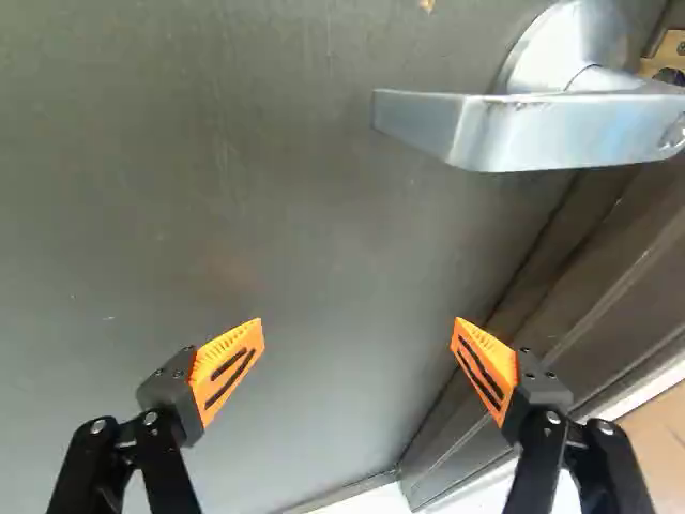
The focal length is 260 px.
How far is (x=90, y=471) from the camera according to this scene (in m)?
0.083

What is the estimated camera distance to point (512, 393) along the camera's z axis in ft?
0.375

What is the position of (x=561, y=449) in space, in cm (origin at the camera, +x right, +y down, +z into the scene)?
(7.7, 6.6, 9.1)

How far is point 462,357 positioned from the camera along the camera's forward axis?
0.167m

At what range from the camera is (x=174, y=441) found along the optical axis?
94mm

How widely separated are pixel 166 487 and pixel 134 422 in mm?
36

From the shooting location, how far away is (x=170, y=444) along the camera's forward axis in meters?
0.093

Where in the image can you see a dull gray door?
(258,214)

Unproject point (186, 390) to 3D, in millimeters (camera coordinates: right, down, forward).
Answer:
(-73, 54, 112)

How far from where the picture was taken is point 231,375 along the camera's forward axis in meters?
0.152

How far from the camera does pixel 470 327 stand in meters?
0.161

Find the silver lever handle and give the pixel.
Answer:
(535, 129)

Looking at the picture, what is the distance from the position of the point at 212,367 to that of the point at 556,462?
151 millimetres

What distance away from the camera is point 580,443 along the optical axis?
0.099 meters
